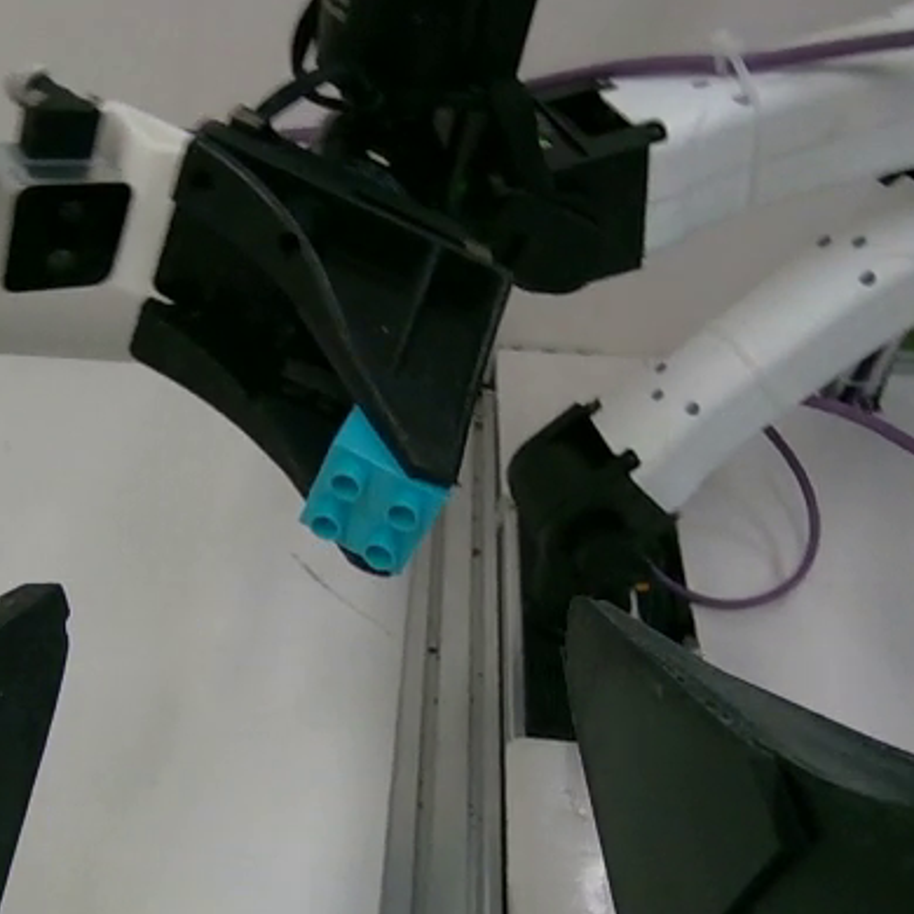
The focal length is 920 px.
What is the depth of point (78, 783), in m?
0.526
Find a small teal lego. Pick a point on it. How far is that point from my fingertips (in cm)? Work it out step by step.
Where the fingertips would meet: at (309, 617), depth: about 14.9 cm
Small teal lego: at (371, 507), depth: about 23.3 cm
Forward = object depth - fingertip depth = 23.3 - 14.9 = 8.4 cm
Right of the fingertips: about 1.2 cm
Down from the fingertips: about -1.8 cm
Straight-line distance = sqrt(forward^2 + right^2 + down^2) = sqrt(8.4^2 + 1.2^2 + (-1.8)^2) = 8.7 cm
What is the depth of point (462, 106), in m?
0.318
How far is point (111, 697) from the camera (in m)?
0.568
